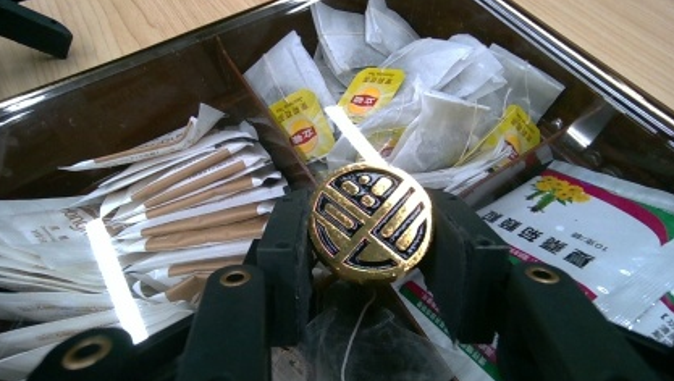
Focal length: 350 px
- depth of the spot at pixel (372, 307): 0.109 m
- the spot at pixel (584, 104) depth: 0.154 m
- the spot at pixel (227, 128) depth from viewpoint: 0.165 m
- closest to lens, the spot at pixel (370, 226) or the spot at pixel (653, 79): the spot at pixel (370, 226)
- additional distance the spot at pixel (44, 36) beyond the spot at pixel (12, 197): 0.072 m
